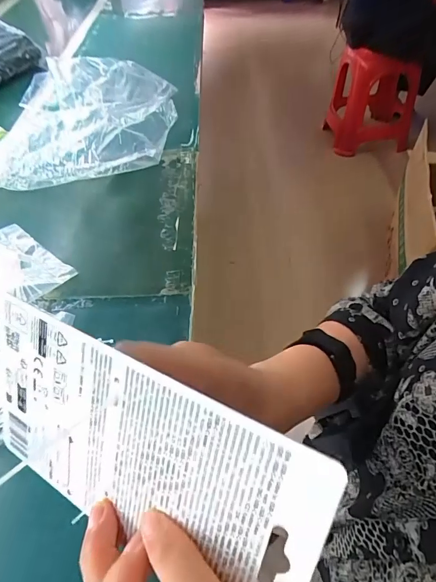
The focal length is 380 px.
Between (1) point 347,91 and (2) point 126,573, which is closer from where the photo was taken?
(2) point 126,573

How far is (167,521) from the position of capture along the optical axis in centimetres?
15.6

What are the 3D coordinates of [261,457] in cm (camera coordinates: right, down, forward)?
(1.5, 5.8, 13.2)

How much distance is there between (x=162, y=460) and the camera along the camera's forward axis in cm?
15.5

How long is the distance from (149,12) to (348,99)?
1186mm

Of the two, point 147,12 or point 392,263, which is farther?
point 147,12

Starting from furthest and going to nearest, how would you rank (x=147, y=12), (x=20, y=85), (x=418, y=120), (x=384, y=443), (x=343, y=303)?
1. (x=418, y=120)
2. (x=147, y=12)
3. (x=20, y=85)
4. (x=343, y=303)
5. (x=384, y=443)

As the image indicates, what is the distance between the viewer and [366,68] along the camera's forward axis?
1909 millimetres

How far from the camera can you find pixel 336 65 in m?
2.50

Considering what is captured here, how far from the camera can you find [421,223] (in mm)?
1091

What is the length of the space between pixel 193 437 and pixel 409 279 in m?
0.27

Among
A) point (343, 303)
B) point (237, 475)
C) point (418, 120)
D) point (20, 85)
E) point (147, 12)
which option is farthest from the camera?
point (418, 120)

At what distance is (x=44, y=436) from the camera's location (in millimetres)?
199

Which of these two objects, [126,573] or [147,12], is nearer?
[126,573]

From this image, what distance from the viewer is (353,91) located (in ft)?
6.87

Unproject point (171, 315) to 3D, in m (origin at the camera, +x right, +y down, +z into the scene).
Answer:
(-0.065, 0.035, 0.527)

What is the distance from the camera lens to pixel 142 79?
94.3 centimetres

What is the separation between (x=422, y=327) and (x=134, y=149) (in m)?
0.57

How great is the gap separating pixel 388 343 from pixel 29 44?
133.6cm

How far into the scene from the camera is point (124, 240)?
0.63 m

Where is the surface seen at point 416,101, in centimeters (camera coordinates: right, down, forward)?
(107.3, -101.6, 212.4)

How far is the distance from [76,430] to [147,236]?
18.67 inches

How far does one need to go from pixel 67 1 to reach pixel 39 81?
67.44 inches
